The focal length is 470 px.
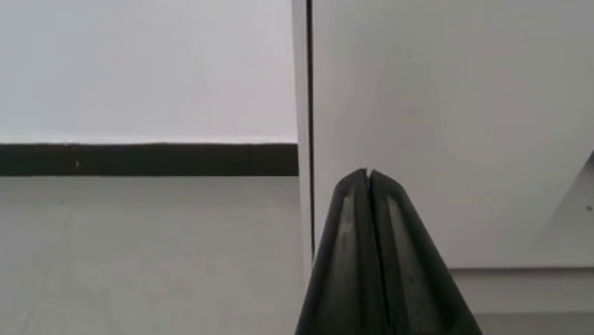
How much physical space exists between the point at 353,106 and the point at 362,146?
0.045 meters

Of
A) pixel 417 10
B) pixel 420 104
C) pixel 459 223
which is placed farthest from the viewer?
pixel 459 223

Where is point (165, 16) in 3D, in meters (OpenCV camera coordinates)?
(-0.174, -0.197, 0.644)

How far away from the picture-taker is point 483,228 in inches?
19.57

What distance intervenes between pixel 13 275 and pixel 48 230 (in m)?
0.084

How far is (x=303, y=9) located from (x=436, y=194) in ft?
0.758

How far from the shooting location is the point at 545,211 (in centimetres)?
47.6

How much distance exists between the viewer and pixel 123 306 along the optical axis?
2.259ft

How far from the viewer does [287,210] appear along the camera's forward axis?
784 millimetres

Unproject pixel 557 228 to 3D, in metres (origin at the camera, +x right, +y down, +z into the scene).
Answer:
(0.342, 0.080, 0.586)

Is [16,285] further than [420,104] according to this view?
Yes

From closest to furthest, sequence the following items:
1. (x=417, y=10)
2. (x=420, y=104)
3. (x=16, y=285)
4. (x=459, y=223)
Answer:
(x=417, y=10) → (x=420, y=104) → (x=459, y=223) → (x=16, y=285)

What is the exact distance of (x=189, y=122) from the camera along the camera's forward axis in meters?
0.763

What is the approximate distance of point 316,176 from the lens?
439 millimetres

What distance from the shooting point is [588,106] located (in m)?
0.375

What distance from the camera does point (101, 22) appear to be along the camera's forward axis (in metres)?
0.656

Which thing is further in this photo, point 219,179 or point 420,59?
point 219,179

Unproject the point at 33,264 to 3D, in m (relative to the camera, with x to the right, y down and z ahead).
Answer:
(-0.409, 0.152, 0.738)

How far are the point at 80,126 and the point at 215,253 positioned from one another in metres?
0.298

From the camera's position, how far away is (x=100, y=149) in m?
0.795

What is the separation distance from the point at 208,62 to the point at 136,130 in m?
0.183

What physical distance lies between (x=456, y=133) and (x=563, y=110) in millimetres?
89
